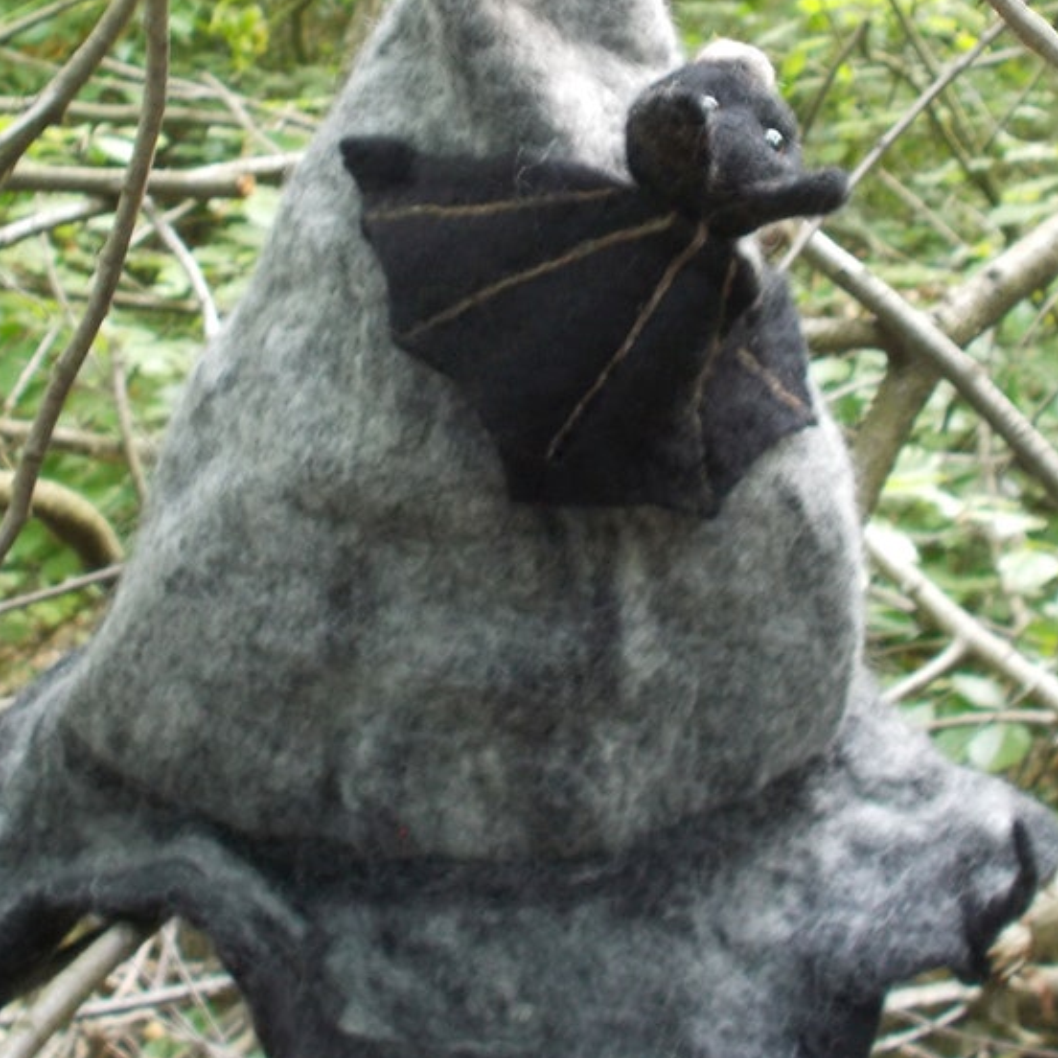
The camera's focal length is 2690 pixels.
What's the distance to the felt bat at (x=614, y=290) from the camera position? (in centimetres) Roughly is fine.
Approx. 79 cm
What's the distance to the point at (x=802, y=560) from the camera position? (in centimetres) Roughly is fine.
Approx. 87 cm
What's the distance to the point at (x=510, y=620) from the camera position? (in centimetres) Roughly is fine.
Approx. 84 cm
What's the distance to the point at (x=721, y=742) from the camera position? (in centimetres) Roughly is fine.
Approx. 88 cm
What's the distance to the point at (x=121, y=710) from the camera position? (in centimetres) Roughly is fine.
Approx. 89 cm
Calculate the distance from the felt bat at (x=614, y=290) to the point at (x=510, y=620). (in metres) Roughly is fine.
Approx. 0.12 m
